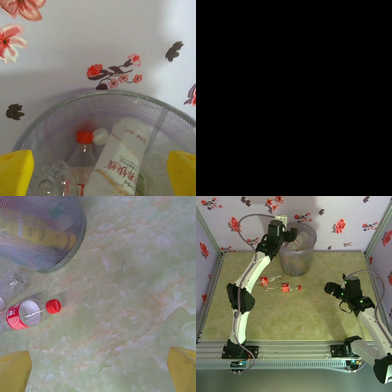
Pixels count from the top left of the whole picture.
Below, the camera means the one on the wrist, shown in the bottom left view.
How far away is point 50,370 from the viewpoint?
1.096 feet

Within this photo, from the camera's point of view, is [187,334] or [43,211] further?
[43,211]

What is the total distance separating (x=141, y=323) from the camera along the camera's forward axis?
0.896 feet

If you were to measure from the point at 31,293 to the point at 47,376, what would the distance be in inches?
8.46

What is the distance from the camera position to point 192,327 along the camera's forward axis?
236mm

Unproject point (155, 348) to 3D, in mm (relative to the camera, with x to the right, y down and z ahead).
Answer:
(92, 86, 252)

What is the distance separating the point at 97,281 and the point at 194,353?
0.27 metres

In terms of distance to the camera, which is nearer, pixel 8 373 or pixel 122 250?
pixel 8 373

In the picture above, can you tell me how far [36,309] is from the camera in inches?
14.73

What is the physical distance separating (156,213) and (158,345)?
0.25 m

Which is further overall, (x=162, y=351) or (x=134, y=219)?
(x=134, y=219)

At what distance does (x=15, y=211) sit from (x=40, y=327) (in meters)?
0.25

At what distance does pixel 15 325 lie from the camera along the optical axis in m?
0.35

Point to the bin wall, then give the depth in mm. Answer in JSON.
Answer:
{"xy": [66, 245], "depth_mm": 360}

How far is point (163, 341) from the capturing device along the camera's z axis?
24.9 centimetres

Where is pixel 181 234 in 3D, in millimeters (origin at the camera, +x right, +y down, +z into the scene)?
(148, -104, 281)

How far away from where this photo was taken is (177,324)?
247mm

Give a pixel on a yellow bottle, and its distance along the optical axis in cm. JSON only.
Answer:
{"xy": [41, 234], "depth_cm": 30.8}

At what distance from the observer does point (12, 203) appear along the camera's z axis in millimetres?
242
